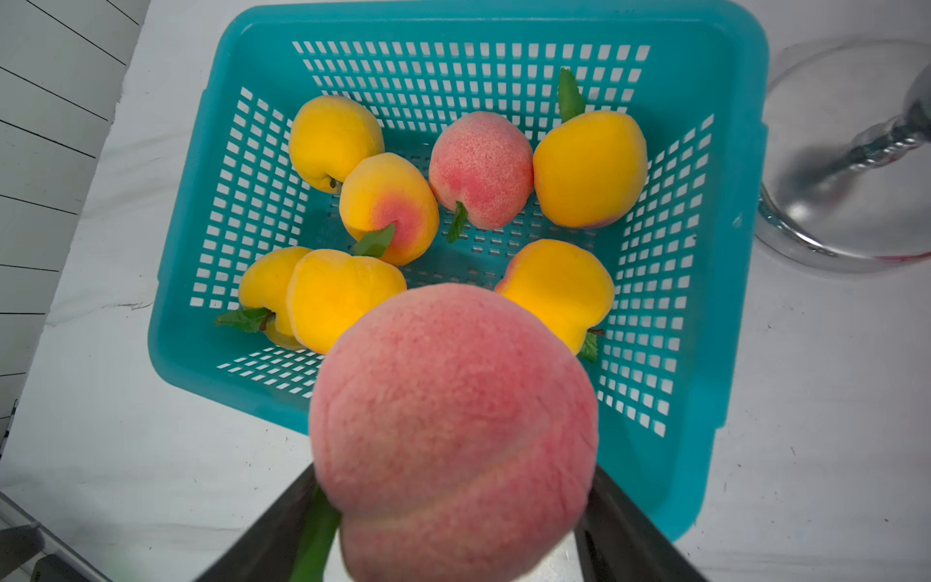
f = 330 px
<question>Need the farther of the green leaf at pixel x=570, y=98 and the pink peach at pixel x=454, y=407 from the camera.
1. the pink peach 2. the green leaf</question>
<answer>2</answer>
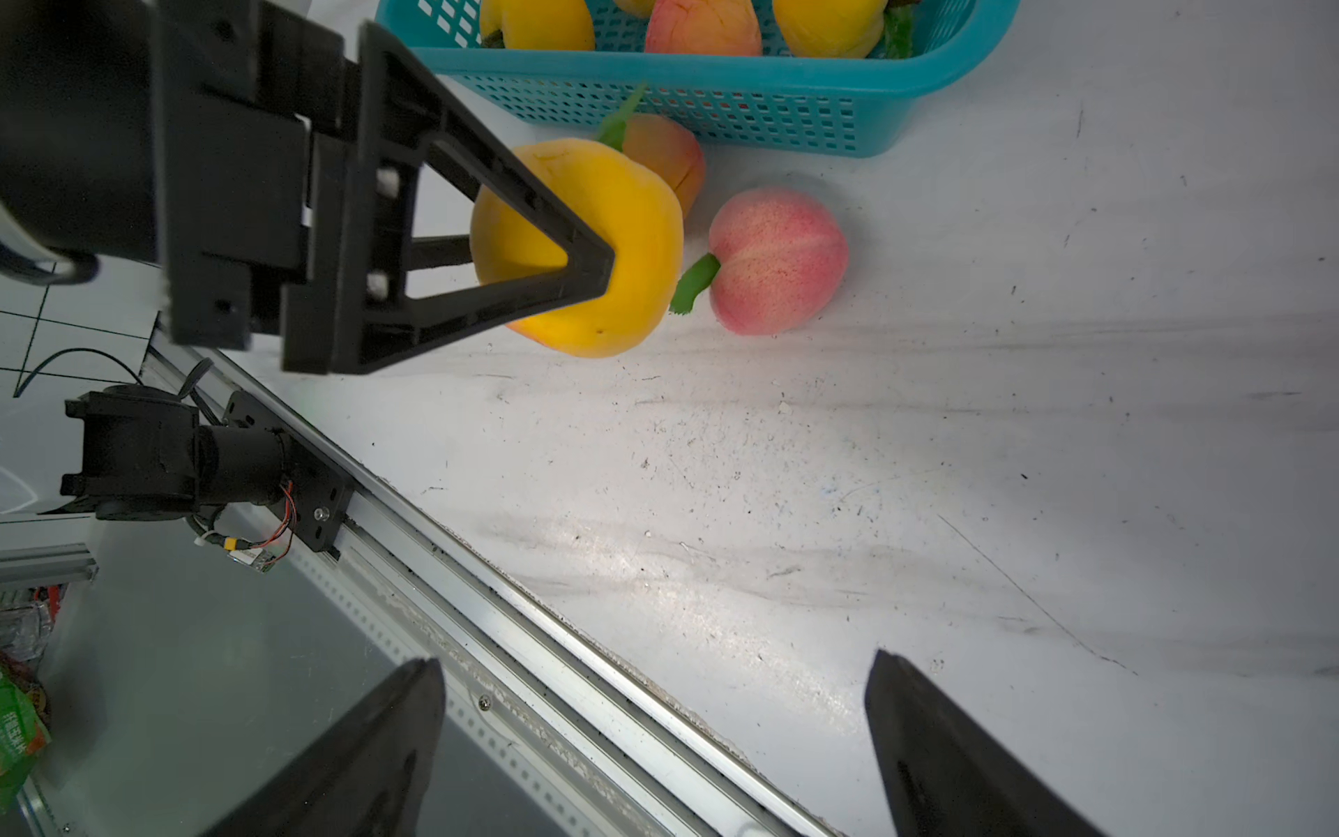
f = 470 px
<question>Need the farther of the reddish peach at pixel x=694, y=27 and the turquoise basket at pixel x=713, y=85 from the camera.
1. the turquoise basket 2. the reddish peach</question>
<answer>2</answer>
